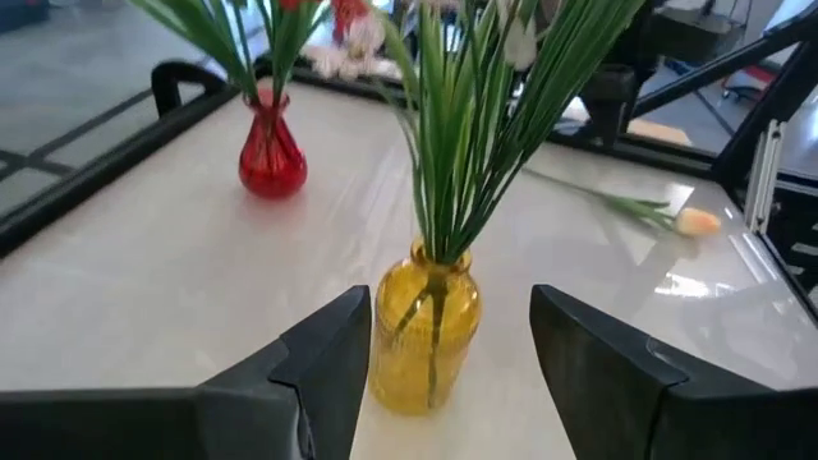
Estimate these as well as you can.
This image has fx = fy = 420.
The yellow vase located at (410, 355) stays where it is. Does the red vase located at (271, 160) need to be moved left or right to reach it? right
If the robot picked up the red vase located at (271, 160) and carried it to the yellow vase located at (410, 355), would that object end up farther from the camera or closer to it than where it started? closer
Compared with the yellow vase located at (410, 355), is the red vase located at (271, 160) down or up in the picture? up
